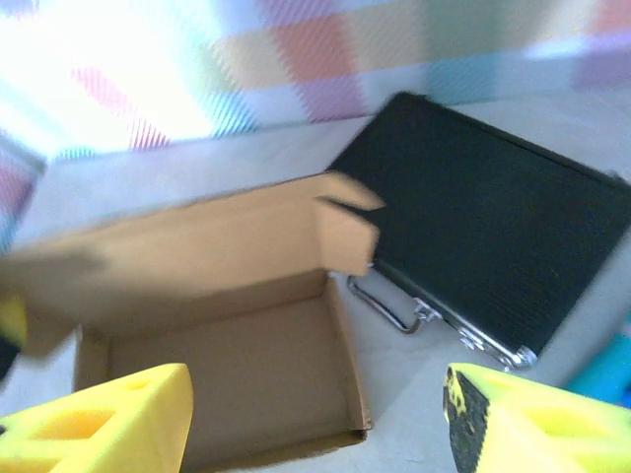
<question>If the curved metal handle stays put and the black briefcase is nudged so they separate, which way is the black briefcase nudged, left or right, as the camera sees it?</question>
<answer>right</answer>
<question>Does nudging the black briefcase on its left side, as the camera sees it, move it closer or farther, relative to the curved metal handle?</question>
<answer>farther</answer>
<question>Placing a thin print of this photo face up on a lightbox and looking down, which side would the box seen at (218, 286) appear on: left or right?</question>
<answer>left</answer>
<question>If you cropped rows off the bottom of the photo one at a time, which of the curved metal handle or the black briefcase would disappear first?</question>
<answer>the curved metal handle</answer>
<question>If you index the photo as a matrix with rows counted from the top, does the black briefcase sit in a later row than the curved metal handle?</question>
<answer>no</answer>
